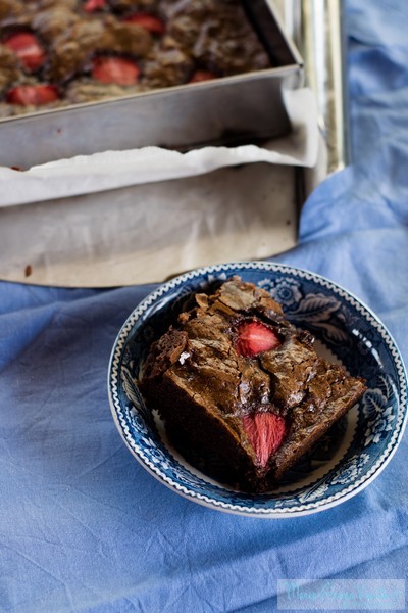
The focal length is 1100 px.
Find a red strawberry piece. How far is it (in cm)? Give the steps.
Location: (33, 95)
Endpoints: (6, 96), (57, 93)
Apparent size = sqrt((57 - 6)^2 + (96 - 93)^2) = 51 px
True size: about 2.7 cm
Depth = focal length * true size / apparent size = 1100 * 2.7 / 51 = 58.2 cm
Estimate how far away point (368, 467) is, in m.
0.43
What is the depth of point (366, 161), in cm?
60.1
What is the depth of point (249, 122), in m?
0.58
